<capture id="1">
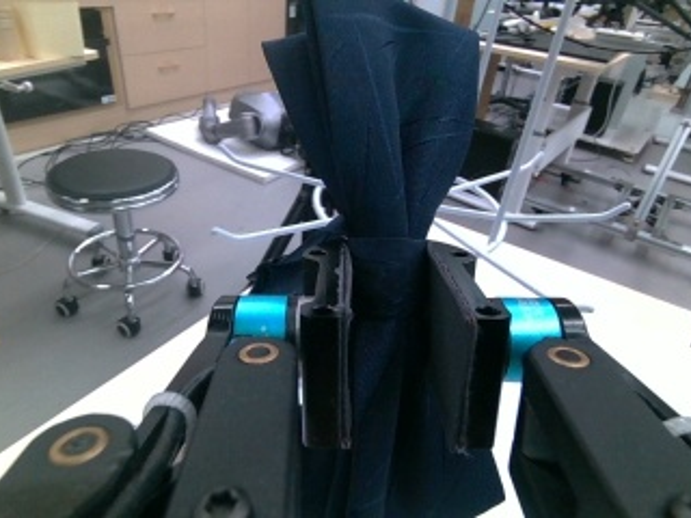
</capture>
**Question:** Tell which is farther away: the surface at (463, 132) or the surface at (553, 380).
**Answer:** surface at (463, 132)

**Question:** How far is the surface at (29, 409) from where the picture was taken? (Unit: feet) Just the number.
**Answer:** 3.6

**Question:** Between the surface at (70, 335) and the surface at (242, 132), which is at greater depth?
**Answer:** surface at (242, 132)

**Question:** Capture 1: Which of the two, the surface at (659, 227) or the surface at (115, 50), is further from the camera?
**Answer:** surface at (115, 50)

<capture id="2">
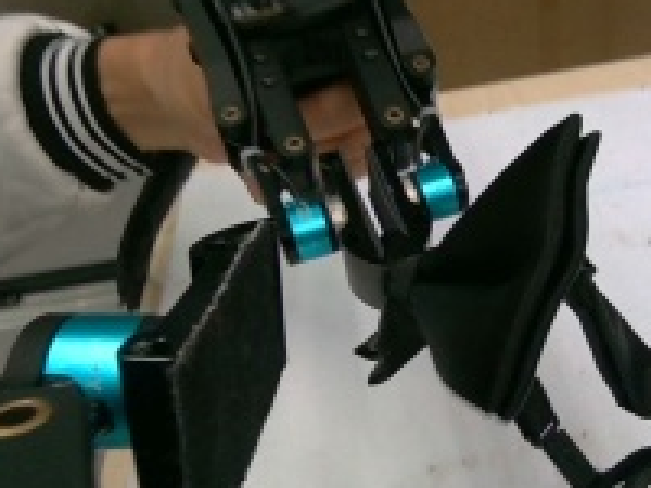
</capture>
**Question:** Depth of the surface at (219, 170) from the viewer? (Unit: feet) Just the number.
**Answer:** 1.9

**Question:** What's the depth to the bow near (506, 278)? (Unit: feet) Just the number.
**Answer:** 0.3

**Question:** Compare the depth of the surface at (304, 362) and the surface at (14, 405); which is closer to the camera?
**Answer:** surface at (14, 405)

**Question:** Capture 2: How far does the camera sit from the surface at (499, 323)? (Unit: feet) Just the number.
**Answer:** 0.3

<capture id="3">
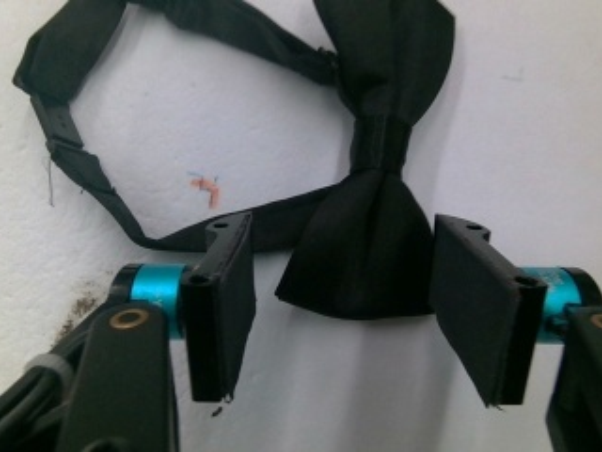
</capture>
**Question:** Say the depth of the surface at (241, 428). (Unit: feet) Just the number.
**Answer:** 0.4

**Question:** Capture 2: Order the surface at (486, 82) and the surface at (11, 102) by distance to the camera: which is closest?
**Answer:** surface at (11, 102)

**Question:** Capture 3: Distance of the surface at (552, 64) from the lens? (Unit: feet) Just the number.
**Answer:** 0.4

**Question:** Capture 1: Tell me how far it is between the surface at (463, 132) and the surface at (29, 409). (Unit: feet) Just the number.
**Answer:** 4.3

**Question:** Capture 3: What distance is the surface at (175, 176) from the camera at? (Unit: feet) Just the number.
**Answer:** 0.4

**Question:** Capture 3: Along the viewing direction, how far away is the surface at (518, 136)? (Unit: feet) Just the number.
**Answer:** 0.4

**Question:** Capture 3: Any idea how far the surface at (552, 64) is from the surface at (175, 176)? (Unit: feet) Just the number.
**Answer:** 0.4

